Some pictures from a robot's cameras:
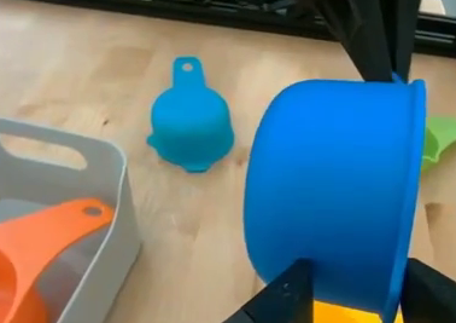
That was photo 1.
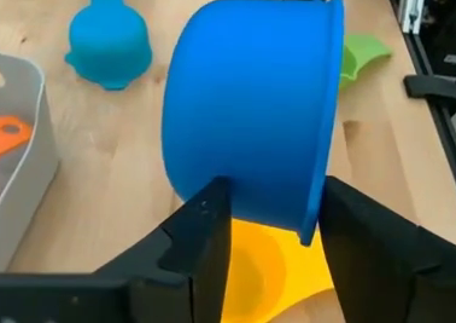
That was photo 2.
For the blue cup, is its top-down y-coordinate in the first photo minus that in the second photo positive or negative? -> Positive
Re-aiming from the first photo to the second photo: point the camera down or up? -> Down
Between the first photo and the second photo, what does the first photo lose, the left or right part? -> Right
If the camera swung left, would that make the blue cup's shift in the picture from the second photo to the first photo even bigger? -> Yes
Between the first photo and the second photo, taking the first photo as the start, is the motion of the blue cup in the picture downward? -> No
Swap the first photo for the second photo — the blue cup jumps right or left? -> Left
